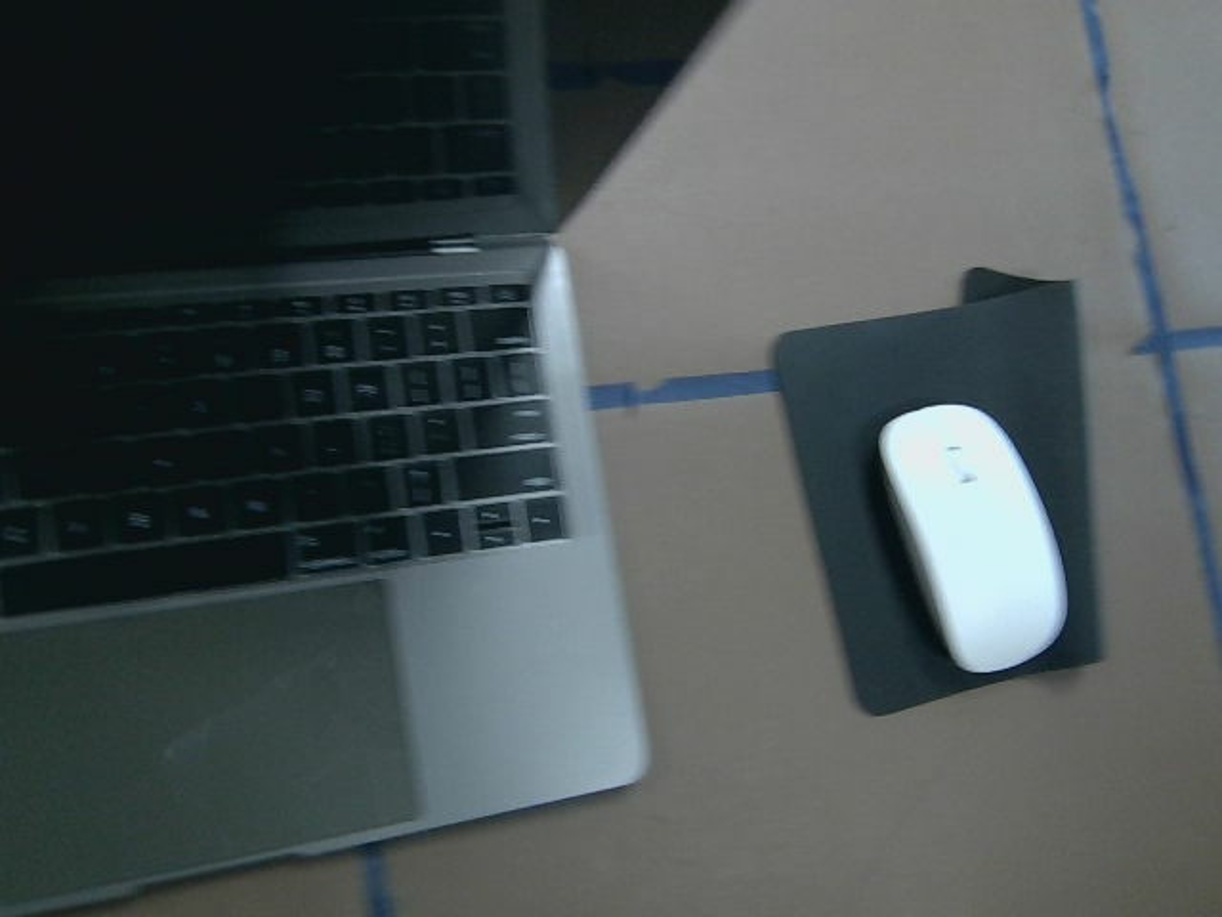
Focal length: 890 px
Q: To centre the laptop in the next shot, should the wrist yaw left or right?
A: left
Q: Would the mouse have to move leftward in the image to sit directly above or below the laptop?
A: yes
